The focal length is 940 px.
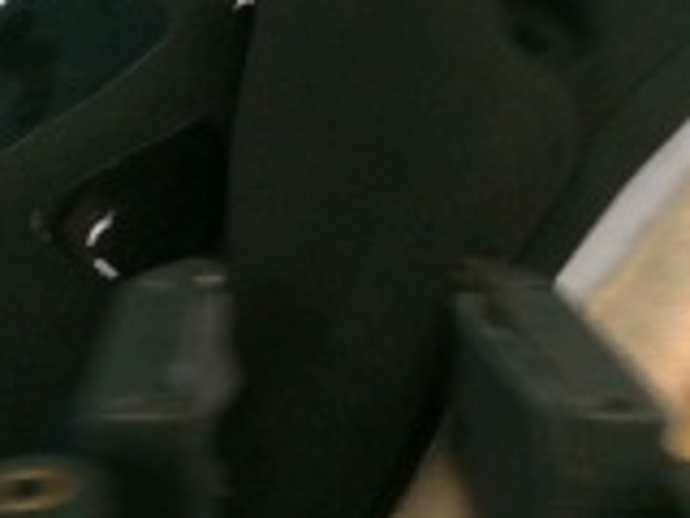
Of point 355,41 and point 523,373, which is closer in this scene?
point 523,373

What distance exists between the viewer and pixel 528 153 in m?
0.104

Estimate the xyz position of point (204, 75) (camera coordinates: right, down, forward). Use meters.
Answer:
(-0.017, -0.022, 0.110)

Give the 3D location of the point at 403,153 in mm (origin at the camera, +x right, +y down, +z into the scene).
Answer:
(6, -11, 100)

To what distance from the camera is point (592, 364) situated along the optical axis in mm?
79

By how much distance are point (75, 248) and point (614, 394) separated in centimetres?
5.8

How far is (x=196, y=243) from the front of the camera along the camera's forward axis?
10.4cm

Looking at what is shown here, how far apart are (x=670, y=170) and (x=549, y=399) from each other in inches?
2.23

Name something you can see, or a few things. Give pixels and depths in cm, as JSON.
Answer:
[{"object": "black glove", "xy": [204, 200], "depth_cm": 10.5}]

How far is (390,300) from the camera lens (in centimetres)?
9.5

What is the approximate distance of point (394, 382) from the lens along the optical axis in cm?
9.2

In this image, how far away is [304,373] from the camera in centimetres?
9.0

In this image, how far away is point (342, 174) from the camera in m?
0.098

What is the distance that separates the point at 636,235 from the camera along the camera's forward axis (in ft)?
0.359

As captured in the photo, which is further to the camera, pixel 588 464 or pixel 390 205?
pixel 390 205

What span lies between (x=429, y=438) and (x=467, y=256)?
0.064ft

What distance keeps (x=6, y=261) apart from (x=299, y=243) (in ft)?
0.105

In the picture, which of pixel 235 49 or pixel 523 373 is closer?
pixel 523 373
